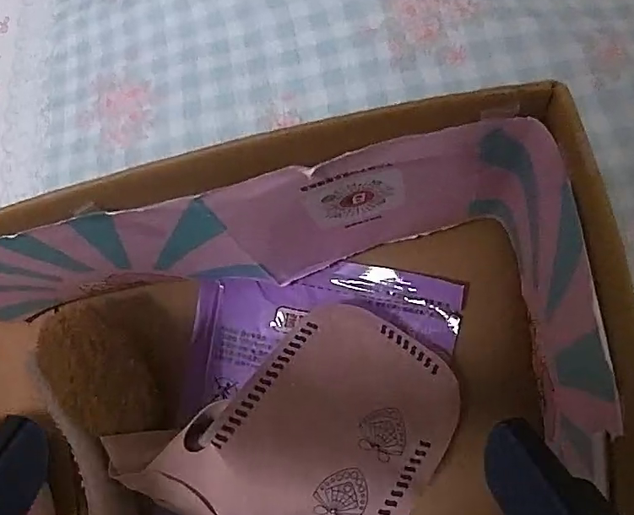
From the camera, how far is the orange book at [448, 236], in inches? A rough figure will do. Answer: no orange book visible
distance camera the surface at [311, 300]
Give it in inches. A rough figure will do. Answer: 8 in
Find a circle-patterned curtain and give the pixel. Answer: no circle-patterned curtain in this image
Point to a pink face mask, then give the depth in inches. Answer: [321, 441], 7 in
